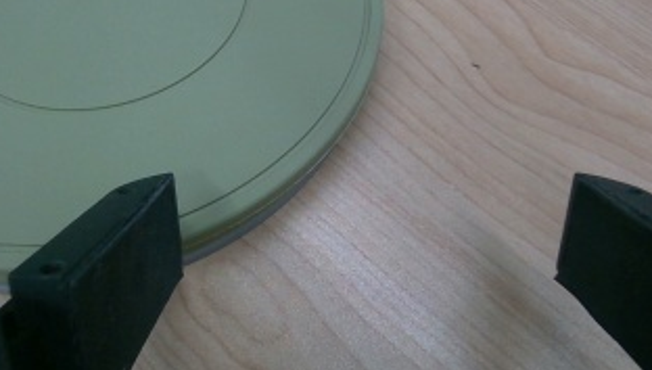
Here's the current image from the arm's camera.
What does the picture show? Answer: A round, flat green object sits on a light wood-grain surface, with two dark gripper fingers at the edges of the view.
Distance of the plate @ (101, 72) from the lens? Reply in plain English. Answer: 12.5 cm, roughly.
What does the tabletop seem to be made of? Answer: Wood or wood-look laminate.
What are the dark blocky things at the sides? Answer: The gripper's fingers.
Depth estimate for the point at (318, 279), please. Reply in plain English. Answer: Around 11.4 cm.
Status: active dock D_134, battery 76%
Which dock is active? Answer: The active dock is D_134.
